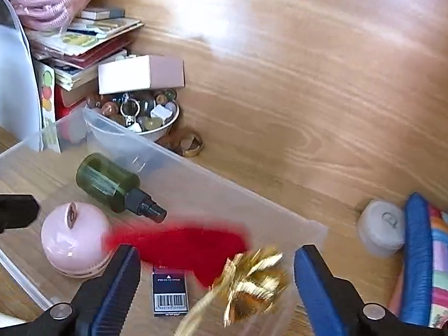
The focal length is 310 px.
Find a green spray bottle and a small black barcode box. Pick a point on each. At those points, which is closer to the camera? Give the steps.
Green spray bottle: at (108, 181), depth ~ 26.7 cm
Small black barcode box: at (170, 288), depth ~ 22.7 cm
Comparison: 22.7 < 26.7
Answer: small black barcode box
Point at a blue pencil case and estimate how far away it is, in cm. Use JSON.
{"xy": [433, 272], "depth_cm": 20.8}
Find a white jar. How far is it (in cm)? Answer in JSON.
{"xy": [380, 225], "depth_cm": 29.7}
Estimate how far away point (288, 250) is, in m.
0.247
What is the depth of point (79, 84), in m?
0.298
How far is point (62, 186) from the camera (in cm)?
30.2
